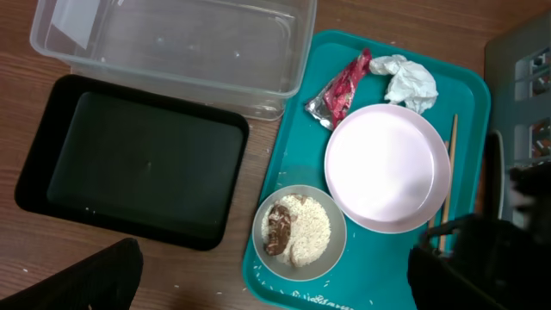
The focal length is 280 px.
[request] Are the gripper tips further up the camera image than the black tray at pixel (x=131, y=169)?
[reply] no
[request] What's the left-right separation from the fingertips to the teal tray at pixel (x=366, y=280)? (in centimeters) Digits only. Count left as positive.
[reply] -13
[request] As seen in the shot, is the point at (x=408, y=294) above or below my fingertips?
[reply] below
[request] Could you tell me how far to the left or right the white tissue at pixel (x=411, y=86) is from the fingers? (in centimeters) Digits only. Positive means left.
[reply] -19
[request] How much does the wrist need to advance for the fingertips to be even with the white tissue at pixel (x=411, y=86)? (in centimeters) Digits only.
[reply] 33
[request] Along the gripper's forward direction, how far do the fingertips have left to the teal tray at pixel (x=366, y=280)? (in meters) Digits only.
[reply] 0.21
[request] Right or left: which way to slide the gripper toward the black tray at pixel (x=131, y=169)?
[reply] left
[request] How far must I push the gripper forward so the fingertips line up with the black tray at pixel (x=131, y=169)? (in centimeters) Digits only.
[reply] 27
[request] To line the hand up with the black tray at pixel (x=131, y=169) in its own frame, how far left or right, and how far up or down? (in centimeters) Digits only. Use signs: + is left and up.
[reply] [21, -12]
